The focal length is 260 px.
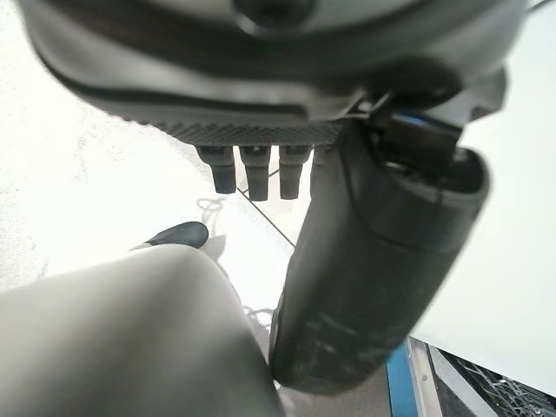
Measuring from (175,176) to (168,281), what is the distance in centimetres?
56.1

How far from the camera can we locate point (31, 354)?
0.07 meters

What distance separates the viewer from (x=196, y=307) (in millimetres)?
92

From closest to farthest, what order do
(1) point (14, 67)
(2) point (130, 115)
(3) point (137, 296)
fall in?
(2) point (130, 115) < (3) point (137, 296) < (1) point (14, 67)

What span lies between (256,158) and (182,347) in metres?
0.07

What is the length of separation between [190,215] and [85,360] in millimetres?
576

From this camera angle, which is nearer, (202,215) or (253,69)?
(253,69)

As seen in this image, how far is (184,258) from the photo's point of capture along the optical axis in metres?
0.13

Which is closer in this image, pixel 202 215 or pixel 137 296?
pixel 137 296

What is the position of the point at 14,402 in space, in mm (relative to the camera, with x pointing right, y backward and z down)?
(-65, -61, 43)

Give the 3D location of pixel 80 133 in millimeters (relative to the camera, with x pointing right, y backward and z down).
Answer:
(-441, -557, -184)

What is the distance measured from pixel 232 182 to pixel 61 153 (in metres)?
0.61

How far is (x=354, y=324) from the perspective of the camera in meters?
0.06

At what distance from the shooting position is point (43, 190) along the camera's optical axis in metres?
0.54

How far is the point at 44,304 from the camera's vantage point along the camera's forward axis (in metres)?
0.09

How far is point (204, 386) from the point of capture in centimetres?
7.0

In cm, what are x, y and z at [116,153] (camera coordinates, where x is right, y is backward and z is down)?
(-37.4, -57.3, -14.6)

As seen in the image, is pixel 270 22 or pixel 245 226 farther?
pixel 245 226

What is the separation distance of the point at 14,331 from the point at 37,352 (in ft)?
0.06

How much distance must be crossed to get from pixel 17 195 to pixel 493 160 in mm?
764

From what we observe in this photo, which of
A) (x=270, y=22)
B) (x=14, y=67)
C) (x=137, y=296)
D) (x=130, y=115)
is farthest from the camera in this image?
(x=14, y=67)

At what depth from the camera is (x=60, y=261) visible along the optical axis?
0.55 meters

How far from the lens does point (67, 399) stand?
0.06m
